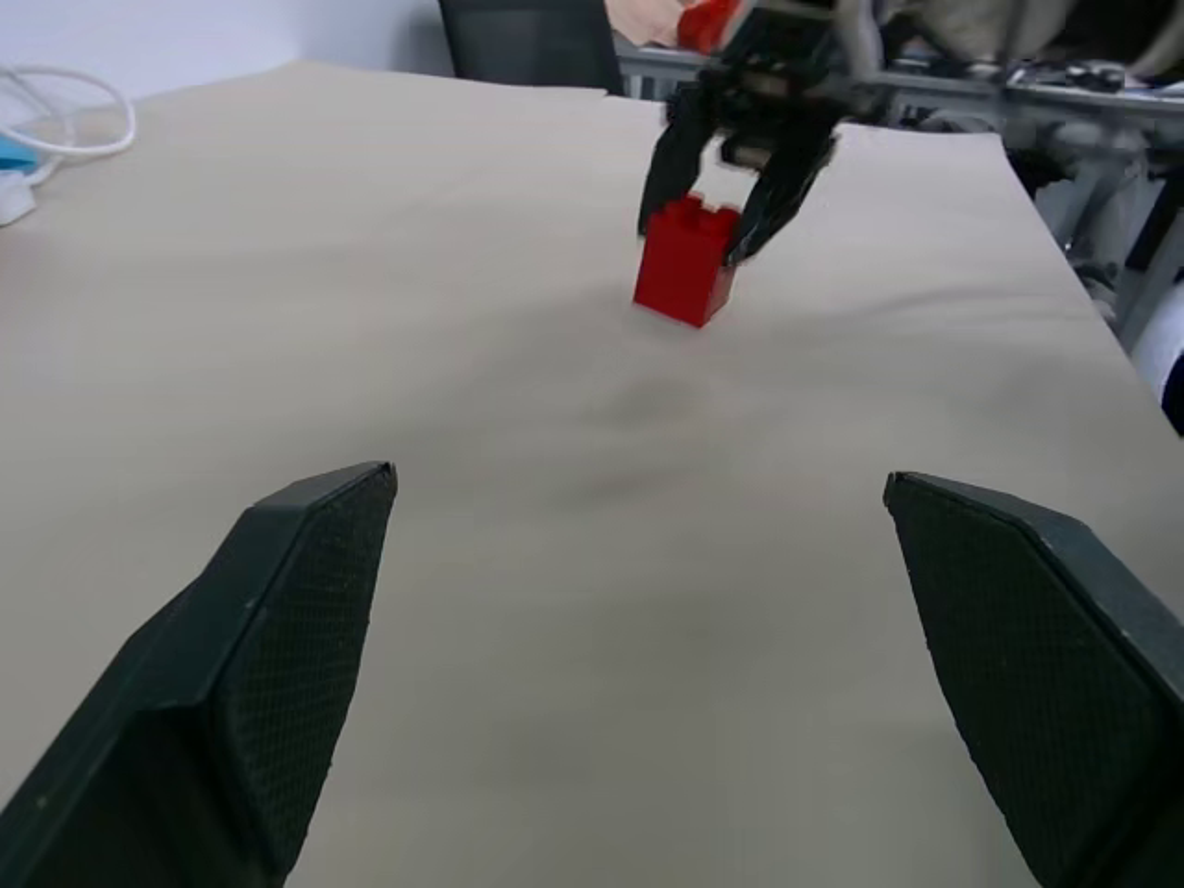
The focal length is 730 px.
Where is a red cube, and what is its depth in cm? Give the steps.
Pixel: (687, 261)
Edges: (675, 318), (702, 201)
Size in pixels = sqrt((702 - 675)^2 + (318 - 201)^2) = 120 px
Actual size: about 5.6 cm
Distance = focal length * actual size / size in pixels = 730 * 5.6 / 120 = 34.1 cm
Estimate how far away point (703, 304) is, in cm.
34.7
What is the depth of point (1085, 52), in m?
0.286
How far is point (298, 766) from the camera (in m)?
0.069
